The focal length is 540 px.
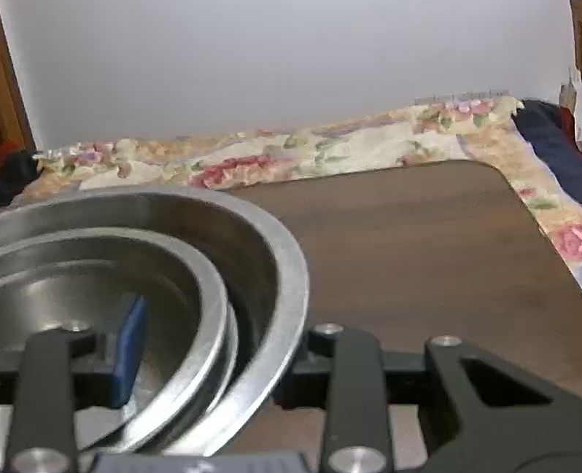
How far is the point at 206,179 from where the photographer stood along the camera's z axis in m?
1.261

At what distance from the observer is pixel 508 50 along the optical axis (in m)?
1.975

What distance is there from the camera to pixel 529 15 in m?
1.897

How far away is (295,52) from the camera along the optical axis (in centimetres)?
205.9

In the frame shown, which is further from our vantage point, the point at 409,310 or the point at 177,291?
the point at 409,310

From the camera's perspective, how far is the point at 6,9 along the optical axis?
6.685 ft

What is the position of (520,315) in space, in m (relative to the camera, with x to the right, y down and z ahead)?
(0.125, 0.044, 0.272)

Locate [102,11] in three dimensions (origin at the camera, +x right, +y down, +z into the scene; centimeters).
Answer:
(-77.7, -94.5, 202.4)

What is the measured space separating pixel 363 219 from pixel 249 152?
1021mm

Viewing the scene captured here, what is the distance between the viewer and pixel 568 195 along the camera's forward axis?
3.017ft

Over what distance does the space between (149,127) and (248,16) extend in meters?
0.655

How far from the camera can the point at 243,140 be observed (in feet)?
4.853

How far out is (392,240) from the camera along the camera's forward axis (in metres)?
0.367

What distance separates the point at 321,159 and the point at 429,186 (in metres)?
0.850

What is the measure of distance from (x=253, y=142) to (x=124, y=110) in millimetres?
1033

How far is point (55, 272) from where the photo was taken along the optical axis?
0.182 meters

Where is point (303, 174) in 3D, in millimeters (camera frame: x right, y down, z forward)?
(29, -137, 1200)

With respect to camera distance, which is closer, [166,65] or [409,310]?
[409,310]

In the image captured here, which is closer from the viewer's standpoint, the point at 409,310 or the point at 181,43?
the point at 409,310

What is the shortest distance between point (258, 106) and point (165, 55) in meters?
0.446

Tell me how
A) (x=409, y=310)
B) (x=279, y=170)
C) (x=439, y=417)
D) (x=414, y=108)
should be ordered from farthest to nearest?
(x=414, y=108), (x=279, y=170), (x=409, y=310), (x=439, y=417)

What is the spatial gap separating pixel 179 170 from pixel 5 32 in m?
1.465

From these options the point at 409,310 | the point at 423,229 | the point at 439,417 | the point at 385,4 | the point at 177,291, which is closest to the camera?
the point at 439,417
